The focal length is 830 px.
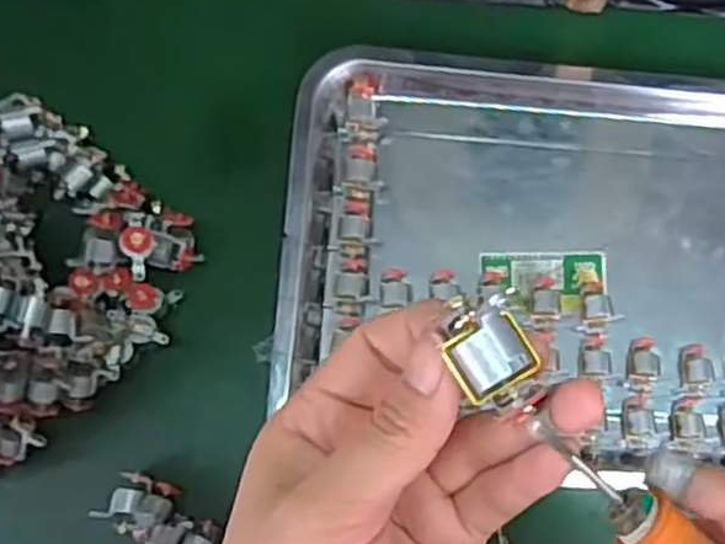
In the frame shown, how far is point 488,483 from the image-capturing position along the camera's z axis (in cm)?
21.7

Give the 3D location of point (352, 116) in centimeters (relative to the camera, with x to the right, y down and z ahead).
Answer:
(0.0, -9.4, 53.9)

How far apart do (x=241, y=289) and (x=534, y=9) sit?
0.869ft

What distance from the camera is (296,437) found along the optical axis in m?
0.229

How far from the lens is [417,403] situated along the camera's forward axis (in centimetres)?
20.6

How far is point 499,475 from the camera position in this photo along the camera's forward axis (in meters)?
0.214

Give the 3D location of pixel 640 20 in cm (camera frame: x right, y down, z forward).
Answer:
(19.1, -17.2, 55.7)

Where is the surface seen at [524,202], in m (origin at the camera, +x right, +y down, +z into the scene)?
(0.105, -0.044, 0.526)

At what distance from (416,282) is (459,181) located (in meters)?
0.069

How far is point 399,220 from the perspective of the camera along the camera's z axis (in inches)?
21.13

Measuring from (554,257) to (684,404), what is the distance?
0.407 ft

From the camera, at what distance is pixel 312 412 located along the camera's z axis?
0.231 m

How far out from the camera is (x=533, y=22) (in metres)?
0.569

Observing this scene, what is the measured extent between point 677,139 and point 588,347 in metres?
0.151

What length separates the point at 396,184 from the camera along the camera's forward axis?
1.774ft

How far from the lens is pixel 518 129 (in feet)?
1.766

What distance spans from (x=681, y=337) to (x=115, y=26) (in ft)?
1.340
